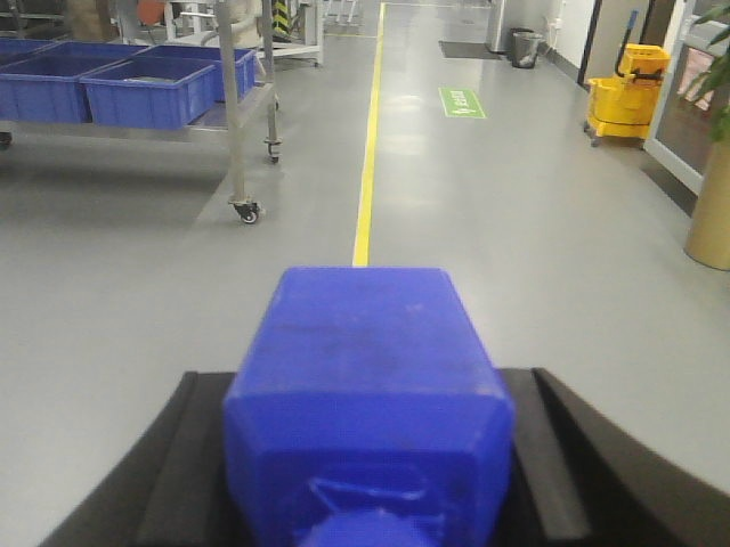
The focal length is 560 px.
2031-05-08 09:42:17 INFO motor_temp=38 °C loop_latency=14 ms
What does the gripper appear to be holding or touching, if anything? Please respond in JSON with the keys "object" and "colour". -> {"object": "block-like object", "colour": "blue"}
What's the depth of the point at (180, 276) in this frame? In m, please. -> 1.93
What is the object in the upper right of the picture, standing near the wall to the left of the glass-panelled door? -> It is a yellow wheeled cleaning cart that resembles a mop bucket.
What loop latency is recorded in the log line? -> The recorded loop latency is 14 ms.
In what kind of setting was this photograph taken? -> An indoor industrial or workshop space
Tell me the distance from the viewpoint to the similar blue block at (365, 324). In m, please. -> 0.10
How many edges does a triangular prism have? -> A triangular prism has nine edges.
